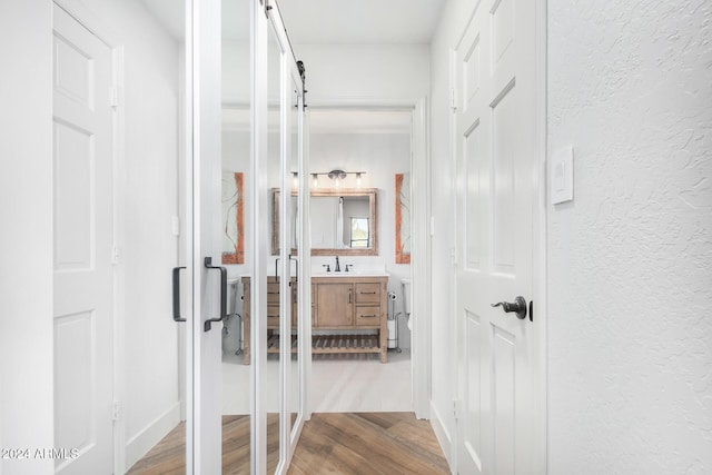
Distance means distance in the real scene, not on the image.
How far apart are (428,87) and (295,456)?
93.0 inches

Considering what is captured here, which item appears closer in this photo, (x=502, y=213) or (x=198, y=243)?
(x=198, y=243)

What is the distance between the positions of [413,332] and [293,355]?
84 cm

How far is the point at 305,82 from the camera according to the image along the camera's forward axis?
2.53 metres

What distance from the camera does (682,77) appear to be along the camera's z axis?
52cm

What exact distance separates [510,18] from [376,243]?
317 centimetres

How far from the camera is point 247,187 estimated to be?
4.01 feet

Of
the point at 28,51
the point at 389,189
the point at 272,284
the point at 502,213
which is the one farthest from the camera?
the point at 389,189

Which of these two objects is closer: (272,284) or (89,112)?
(89,112)

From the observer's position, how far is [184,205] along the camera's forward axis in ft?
2.66

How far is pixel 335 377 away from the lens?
3.24 meters

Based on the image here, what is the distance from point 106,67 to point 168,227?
31 cm

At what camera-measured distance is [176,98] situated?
772mm

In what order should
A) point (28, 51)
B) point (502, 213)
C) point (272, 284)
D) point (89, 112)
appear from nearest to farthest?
point (28, 51) → point (89, 112) → point (502, 213) → point (272, 284)

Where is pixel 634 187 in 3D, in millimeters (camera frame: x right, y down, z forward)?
(453, -81, 620)

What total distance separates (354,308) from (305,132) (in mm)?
1874

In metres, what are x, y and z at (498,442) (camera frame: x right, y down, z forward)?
(0.49, 0.70, 1.31)

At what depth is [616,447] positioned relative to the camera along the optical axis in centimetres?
68

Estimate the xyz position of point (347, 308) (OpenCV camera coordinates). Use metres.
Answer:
(-0.08, 0.69, 3.71)

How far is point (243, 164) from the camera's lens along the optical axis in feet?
3.89

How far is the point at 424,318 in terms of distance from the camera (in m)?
2.50

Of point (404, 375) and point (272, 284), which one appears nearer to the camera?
point (272, 284)

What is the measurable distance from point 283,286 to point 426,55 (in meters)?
1.81
